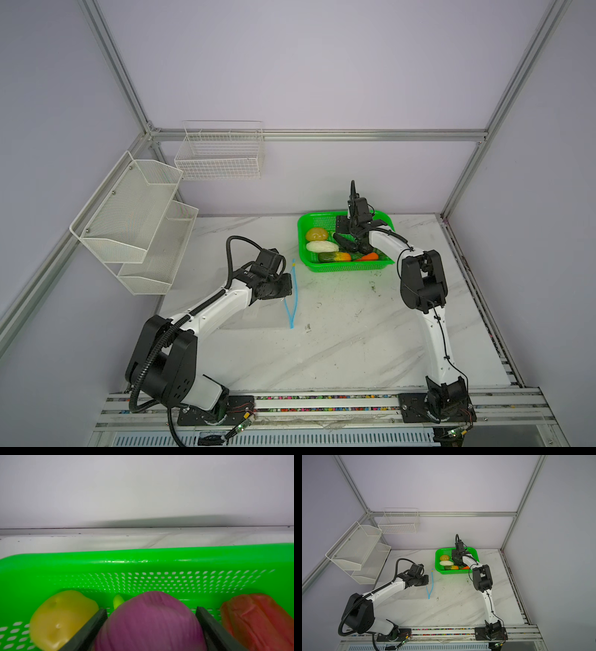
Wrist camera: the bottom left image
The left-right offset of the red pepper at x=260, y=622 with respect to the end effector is 10.7cm right.
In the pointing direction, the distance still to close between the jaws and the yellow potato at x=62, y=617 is 2.1cm.
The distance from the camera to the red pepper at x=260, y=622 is 10.6cm.
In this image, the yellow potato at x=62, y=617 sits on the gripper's left.
